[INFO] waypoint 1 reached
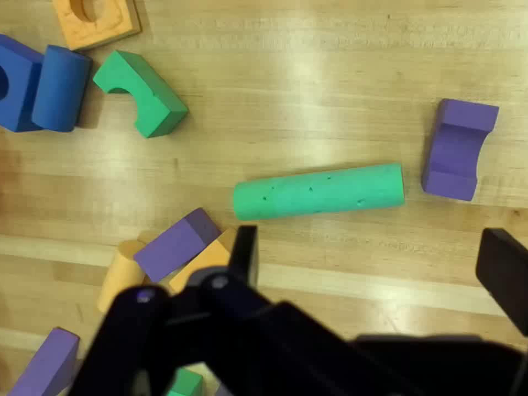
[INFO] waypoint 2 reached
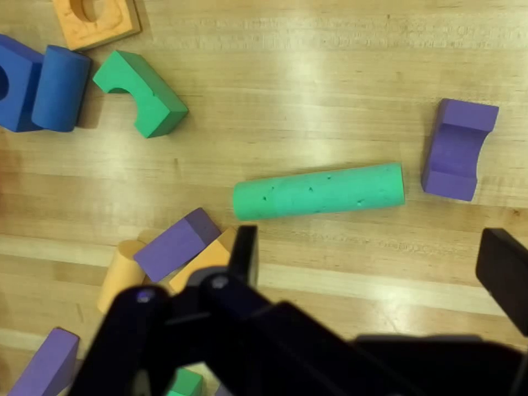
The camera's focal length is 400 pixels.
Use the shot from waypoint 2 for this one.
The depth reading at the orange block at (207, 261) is 15 inches.
